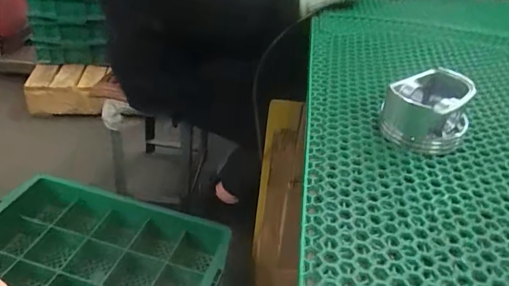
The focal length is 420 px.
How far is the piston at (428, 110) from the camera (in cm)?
38.7
